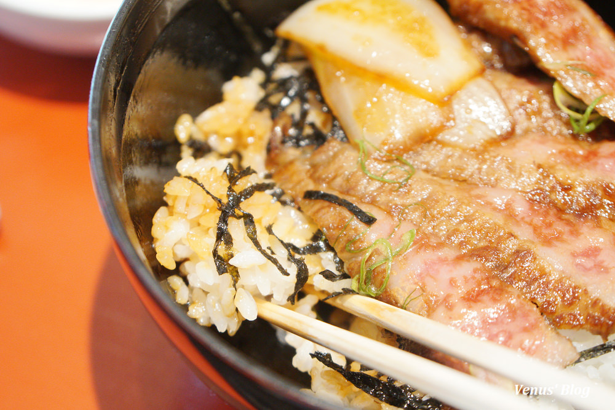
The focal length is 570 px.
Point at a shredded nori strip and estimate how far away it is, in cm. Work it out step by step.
Location: (232, 212)
Edges: (231, 165), (236, 281)
Size in pixels = sqrt((236 - 231)^2 + (281 - 165)^2) = 116 px
True size: about 2.5 cm
Depth = focal length * true size / size in pixels = 570 * 2.5 / 116 = 12.3 cm
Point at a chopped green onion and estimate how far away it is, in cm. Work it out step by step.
Location: (383, 177)
Edges: (358, 153), (411, 177)
Size in pixels = sqrt((411 - 358)^2 + (177 - 153)^2) = 58 px
True size: about 1.3 cm
Depth = focal length * true size / size in pixels = 570 * 1.3 / 58 = 12.8 cm
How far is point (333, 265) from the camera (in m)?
0.128
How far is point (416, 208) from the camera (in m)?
0.124
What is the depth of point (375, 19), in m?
0.144
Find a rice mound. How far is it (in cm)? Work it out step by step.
Location: (203, 217)
Edges: (226, 83), (237, 328)
Size in pixels = sqrt((237 - 226)^2 + (328 - 83)^2) = 245 px
True size: about 5.4 cm
Depth = focal length * true size / size in pixels = 570 * 5.4 / 245 = 12.6 cm
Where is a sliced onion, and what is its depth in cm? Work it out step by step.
Location: (376, 107)
Edges: (309, 56), (430, 136)
Size in pixels = sqrt((430 - 309)^2 + (136 - 56)^2) = 145 px
True size: about 3.5 cm
Depth = focal length * true size / size in pixels = 570 * 3.5 / 145 = 13.8 cm
